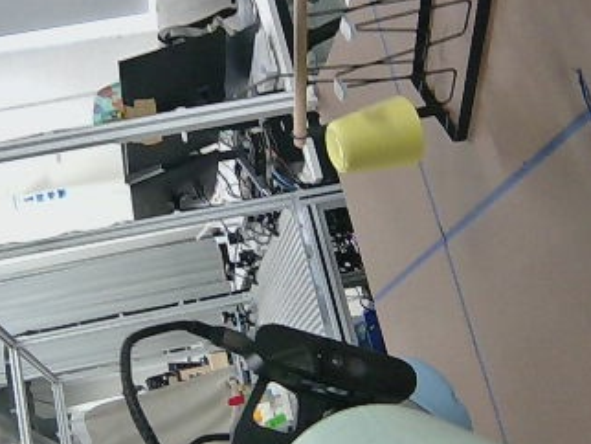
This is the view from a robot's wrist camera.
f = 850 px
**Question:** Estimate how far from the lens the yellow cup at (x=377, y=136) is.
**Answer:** Its depth is about 34.7 inches.

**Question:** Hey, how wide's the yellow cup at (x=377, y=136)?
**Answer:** Around 2.6 inches across.

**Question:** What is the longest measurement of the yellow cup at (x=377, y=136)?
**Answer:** It comes to about 3.8 inches.

